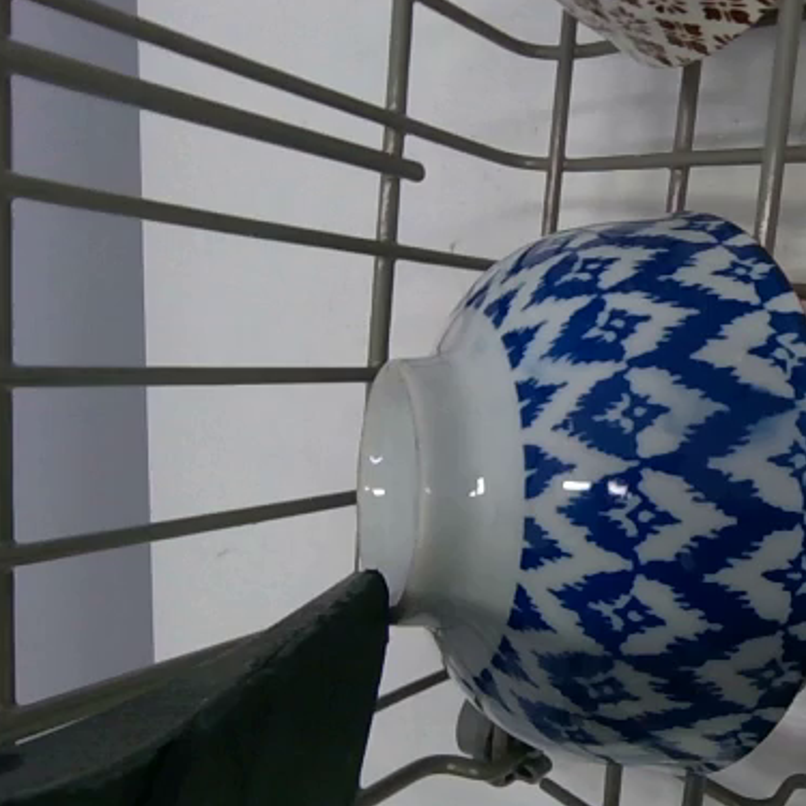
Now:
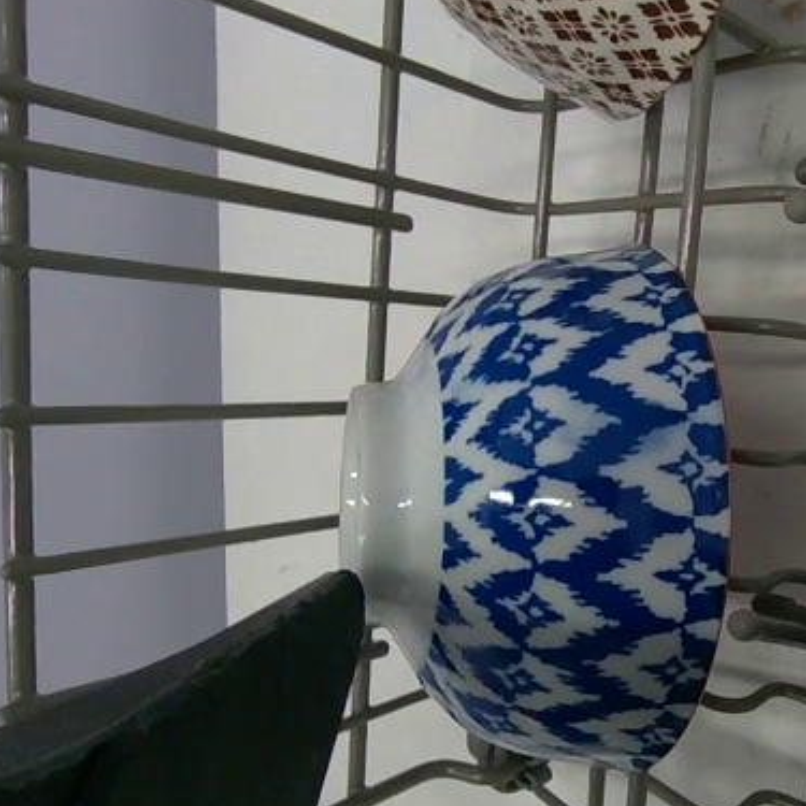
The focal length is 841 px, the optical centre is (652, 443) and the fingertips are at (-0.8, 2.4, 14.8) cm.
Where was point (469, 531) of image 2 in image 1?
[558, 528]
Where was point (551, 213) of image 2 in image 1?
[565, 169]
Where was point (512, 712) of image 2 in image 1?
[589, 721]
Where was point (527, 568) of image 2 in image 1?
[627, 569]
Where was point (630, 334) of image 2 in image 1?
[727, 312]
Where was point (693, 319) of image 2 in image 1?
[789, 298]
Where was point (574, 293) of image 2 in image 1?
[658, 265]
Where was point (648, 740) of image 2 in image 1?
[728, 745]
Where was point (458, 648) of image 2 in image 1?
[535, 654]
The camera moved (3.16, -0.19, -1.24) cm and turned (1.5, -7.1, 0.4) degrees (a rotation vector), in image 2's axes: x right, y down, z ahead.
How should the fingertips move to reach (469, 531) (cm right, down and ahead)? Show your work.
In image 1: (558, 528)
Lens distortion: small
Corrected for the turn = (558, 528) rotated by (-1.5, 7.1, -0.4) degrees = (663, 550)
Disparity in x = 663 − 469 = 194 px
Pixels from centre = 663 − 652 = 11 px
Depth = (focal length × move right − pixels from centre × move ahead) / disparity = (841 × 3.16 − 11 × (-1.24)) / 194 = (2657.56 − (-13.64)) / 194 = 2671.2 / 194 = 13.8 cm
Right of the camera = (x − centre x) × depth / focal length = (469 − 652) × 13.8 / 841 = -3.0 cm
Down from the camera = (y − centre y) × depth / focal length = (531 − 443) × 13.8 / 841 = 1.4 cm
Offset = (right, down, depth) − fingertips = (-3.0, 1.4, 13.8) − (-0.8, 2.4, 14.8) = (-2.2, -1.0, -1.0) cm
Between the fingers? maybe
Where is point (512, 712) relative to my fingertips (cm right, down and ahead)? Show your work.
In image 1: (589, 721)
Lens distortion: small
Corrected for the turn = (589, 721) rotated by (-1.5, 7.1, -0.4) degrees = (695, 745)
Disparity in x = 695 − 512 = 183 px
Pixels from centre = 695 − 652 = 43 px
Depth = (focal length × move right − pixels from centre × move ahead) / disparity = (841 × 3.16 − 43 × (-1.24)) / 183 = (2657.56 − (-53.32)) / 183 = 2710.88 / 183 = 14.8 cm
Right of the camera = (x − centre x) × depth / focal length = (512 − 652) × 14.8 / 841 = -2.5 cm
Down from the camera = (y − centre y) × depth / focal length = (712 − 443) × 14.8 / 841 = 4.7 cm
Offset = (right, down, depth) − fingertips = (-2.5, 4.7, 14.8) − (-0.8, 2.4, 14.8) = (-1.7, 2.3, 0.0) cm
Between the fingers? maybe
